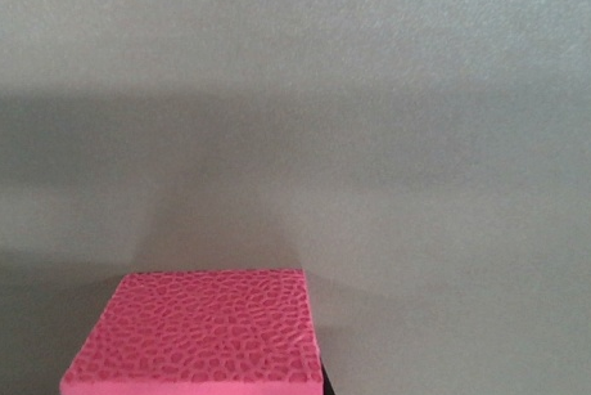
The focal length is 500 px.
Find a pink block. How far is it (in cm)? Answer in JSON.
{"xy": [192, 389], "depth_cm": 11.4}
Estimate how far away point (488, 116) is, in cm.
14.6
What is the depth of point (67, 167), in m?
0.16
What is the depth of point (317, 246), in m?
0.16
